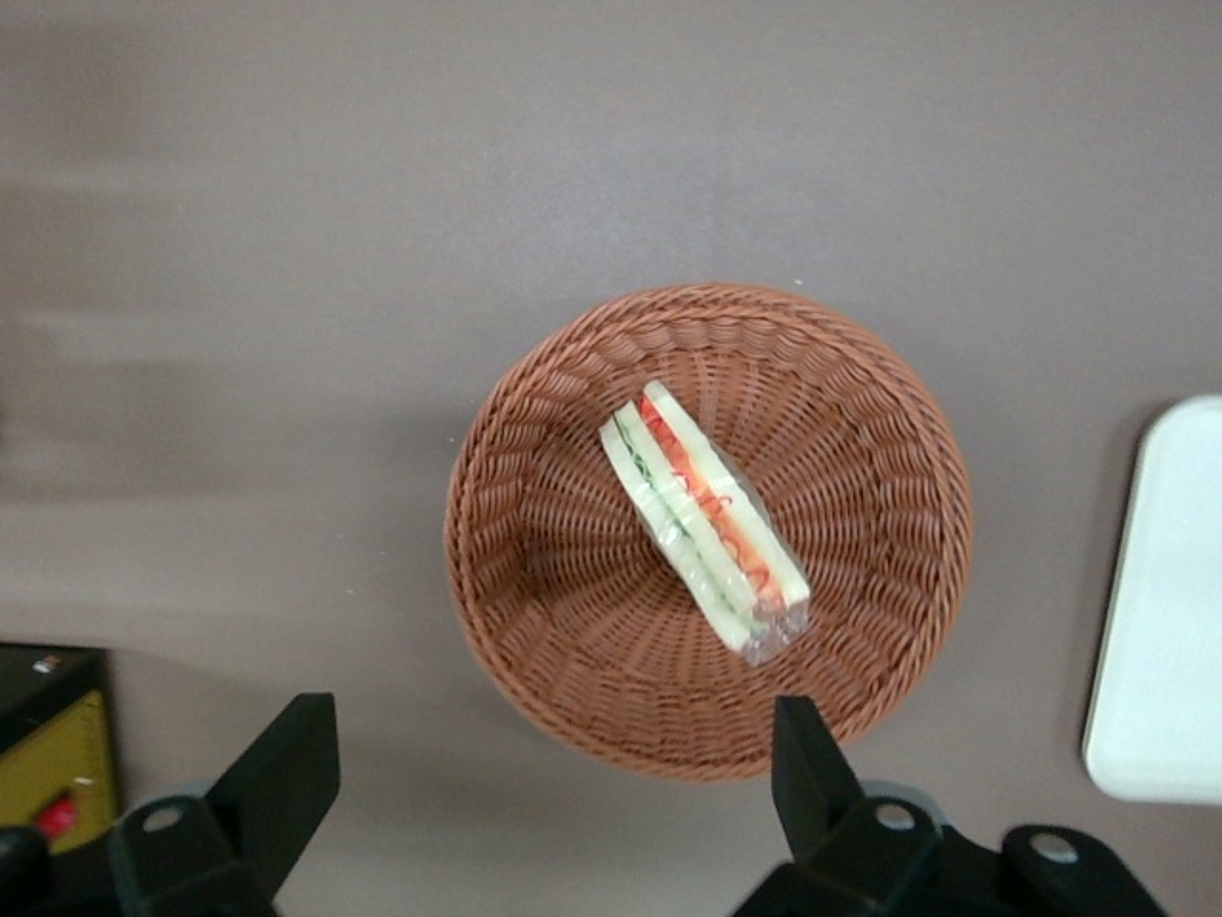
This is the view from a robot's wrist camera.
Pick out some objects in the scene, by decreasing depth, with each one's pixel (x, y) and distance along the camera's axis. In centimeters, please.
- white plastic tray: [1154, 732], 48.4 cm
- brown wicker basket: [558, 589], 46.6 cm
- black and yellow box: [58, 753], 45.7 cm
- wrapped sandwich: [705, 520], 36.7 cm

